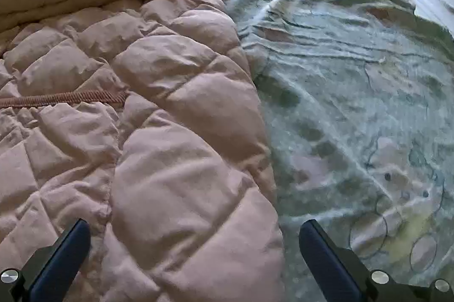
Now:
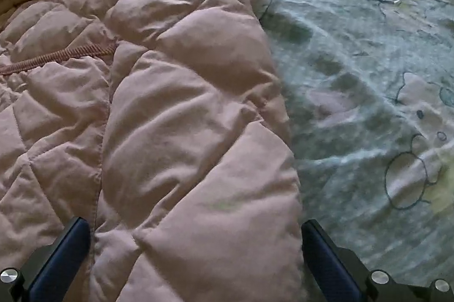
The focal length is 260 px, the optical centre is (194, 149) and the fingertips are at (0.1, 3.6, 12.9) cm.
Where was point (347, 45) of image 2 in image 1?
[330, 110]
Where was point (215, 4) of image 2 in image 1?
[220, 69]
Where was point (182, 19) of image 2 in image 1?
[189, 81]
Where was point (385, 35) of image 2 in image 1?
[367, 98]
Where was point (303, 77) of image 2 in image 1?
[288, 142]
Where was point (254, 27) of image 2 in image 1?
[253, 98]
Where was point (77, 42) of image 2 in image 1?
[87, 85]
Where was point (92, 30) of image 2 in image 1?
[102, 75]
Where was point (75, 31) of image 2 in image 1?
[85, 73]
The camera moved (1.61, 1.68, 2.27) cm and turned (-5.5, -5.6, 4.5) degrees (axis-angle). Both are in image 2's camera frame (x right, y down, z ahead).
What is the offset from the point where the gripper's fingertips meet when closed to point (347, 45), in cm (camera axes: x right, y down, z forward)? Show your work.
Match in image 1: (330, 110)
Lens distortion: too large to triangulate
Estimated depth ≈ 15.5 cm
Right of the camera ≈ 11.2 cm
Down from the camera ≈ -7.7 cm
From the fingertips = (right, down, depth) − fingertips = (11.2, -7.7, 15.5) − (0.1, 3.6, 12.9) = (11.1, -11.3, 2.6) cm
Between the fingers? no
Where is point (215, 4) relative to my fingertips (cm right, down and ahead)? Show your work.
Match in image 1: (220, 69)
Lens distortion: too large to triangulate
Estimated depth ≈ 15.0 cm
Right of the camera ≈ 1.3 cm
Down from the camera ≈ -9.5 cm
From the fingertips = (right, down, depth) − fingertips = (1.3, -9.5, 15.0) − (0.1, 3.6, 12.9) = (1.2, -13.1, 2.1) cm
Between the fingers? no
